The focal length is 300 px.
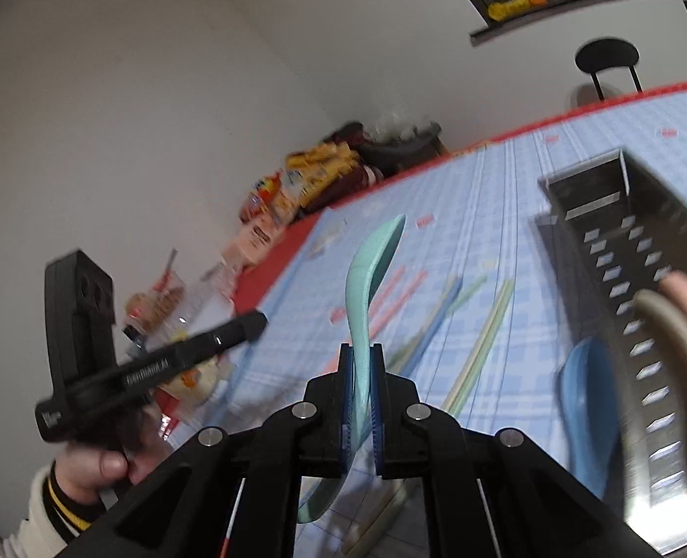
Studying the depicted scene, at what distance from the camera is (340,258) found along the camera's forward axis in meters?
0.458

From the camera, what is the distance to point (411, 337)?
9.56 inches

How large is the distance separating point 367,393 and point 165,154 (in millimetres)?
934

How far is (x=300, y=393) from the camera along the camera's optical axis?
27.9cm

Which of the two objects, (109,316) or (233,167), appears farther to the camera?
(233,167)

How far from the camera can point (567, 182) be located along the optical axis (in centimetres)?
19.4

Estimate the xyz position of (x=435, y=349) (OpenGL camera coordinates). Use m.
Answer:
(0.069, -0.053, -0.218)

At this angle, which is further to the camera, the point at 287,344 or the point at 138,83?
the point at 138,83

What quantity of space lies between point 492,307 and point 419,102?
1147 millimetres

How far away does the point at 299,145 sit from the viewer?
113.0 cm

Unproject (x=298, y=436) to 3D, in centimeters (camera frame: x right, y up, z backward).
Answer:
(-1.2, -4.2, -7.3)

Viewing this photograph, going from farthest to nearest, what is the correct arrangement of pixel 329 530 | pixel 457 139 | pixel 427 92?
pixel 457 139, pixel 427 92, pixel 329 530

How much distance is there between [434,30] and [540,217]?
3.471ft

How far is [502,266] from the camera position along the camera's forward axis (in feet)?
0.757

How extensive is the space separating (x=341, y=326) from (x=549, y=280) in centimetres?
21.0

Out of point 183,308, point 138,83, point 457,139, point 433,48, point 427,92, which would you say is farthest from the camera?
point 457,139

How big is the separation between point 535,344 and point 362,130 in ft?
3.724

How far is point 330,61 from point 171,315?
1198mm

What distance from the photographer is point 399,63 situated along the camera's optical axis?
0.973 meters

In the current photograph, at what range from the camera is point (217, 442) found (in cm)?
6.6

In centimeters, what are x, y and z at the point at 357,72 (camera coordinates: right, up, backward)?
(4.9, 87.1, -106.8)

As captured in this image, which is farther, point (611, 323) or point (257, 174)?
point (257, 174)

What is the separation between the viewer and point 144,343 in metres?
0.497
